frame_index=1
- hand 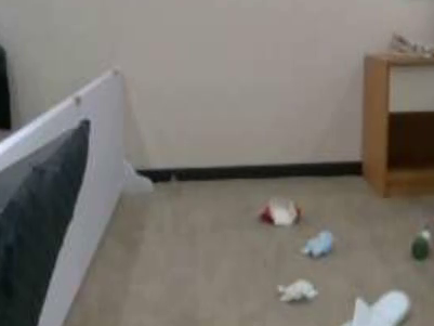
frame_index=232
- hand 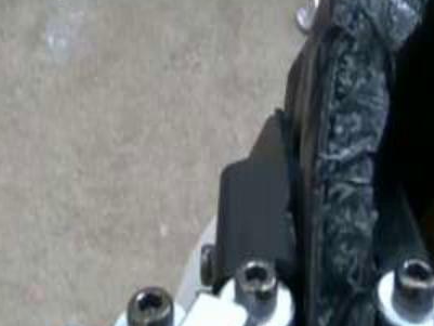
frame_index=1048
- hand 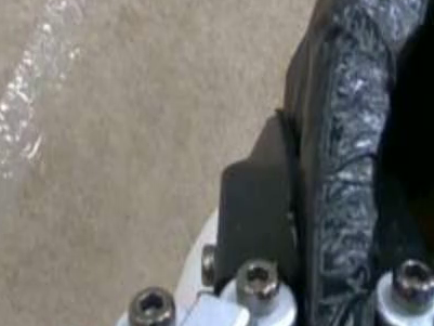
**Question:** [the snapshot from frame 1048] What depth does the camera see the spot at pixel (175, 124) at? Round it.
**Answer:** 0.6 m

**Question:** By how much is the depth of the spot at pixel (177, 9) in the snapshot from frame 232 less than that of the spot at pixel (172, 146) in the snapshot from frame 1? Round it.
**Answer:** 1.6 m

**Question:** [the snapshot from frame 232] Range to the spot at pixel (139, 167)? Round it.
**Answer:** 0.7 m

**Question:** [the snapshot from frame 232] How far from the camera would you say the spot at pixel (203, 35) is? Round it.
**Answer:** 0.9 m

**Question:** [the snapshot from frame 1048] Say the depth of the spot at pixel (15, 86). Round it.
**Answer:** 0.6 m

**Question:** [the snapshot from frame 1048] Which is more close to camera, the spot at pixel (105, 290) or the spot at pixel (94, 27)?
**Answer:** The spot at pixel (105, 290)

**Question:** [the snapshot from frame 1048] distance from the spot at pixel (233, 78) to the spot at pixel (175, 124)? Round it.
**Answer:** 0.1 m

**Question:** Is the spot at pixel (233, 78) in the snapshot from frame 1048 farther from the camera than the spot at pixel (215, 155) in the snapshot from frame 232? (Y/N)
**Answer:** N

